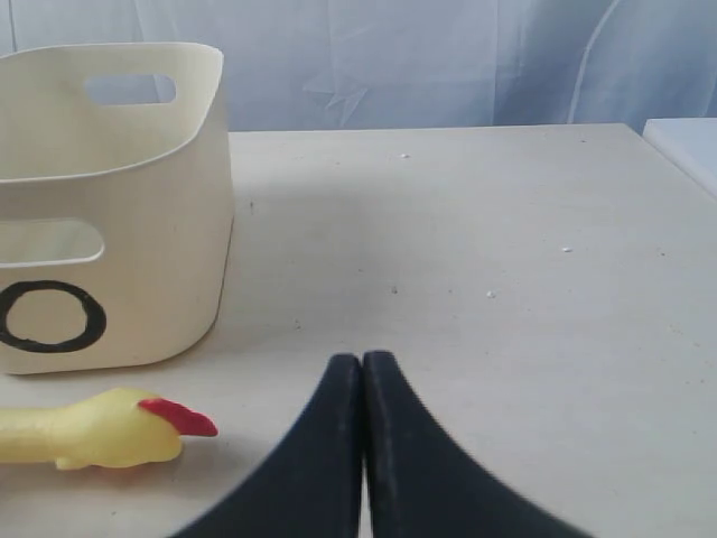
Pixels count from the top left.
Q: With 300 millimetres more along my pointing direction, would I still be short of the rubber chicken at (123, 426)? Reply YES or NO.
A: NO.
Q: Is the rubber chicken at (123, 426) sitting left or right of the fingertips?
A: Left.
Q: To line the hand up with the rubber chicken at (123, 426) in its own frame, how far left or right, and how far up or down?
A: 116 millimetres to the left / 107 millimetres down.
